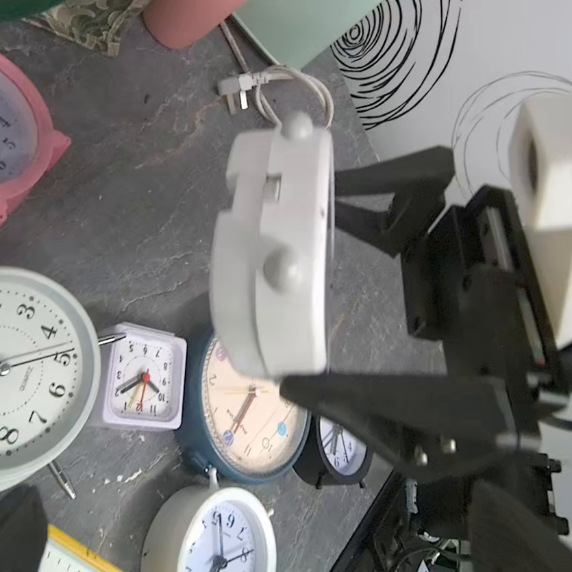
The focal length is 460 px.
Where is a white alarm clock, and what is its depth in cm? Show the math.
Pixel: (209, 546)
Opposite edges: (143, 547), (275, 569)
Size in pixels = √((275 - 143)² + (569 - 547)²) = 134 px
Physical size ≈ 9.4 cm
Depth = focal length · physical size / size in pixels = 460 · 9.4 / 134 = 32.3 cm
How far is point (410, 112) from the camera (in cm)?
72.4
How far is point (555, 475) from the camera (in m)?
0.418
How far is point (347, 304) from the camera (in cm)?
54.5
